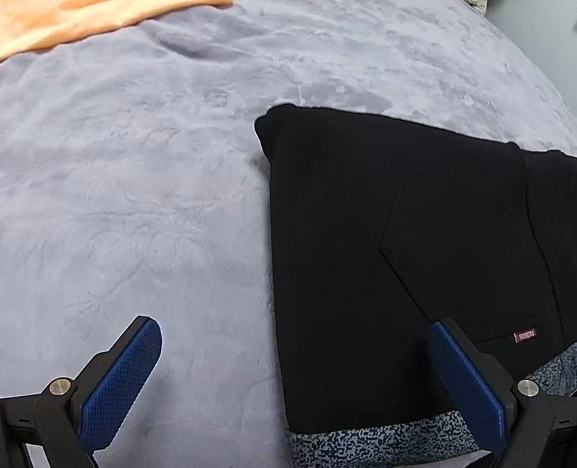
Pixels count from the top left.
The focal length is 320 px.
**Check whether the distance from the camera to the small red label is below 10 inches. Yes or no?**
yes

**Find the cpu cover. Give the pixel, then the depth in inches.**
not in the image

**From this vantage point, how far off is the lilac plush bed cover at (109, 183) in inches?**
7.5

